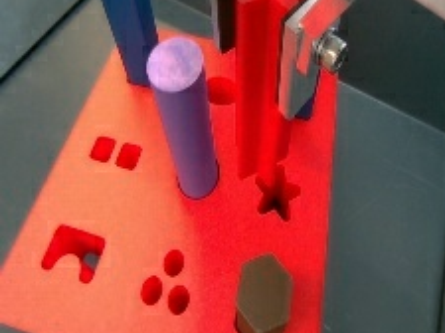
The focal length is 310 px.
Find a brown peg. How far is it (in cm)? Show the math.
Pixel: (264, 302)
Edge pixels: (236, 303), (289, 303)
Size in pixels = 289 - 236 = 53 px
Physical size ≈ 2.9 cm
Depth = focal length * physical size / size in pixels = 310 * 2.9 / 53 = 17.0 cm
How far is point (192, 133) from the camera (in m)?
0.195
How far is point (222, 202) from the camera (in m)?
0.246
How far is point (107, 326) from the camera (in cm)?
20.7
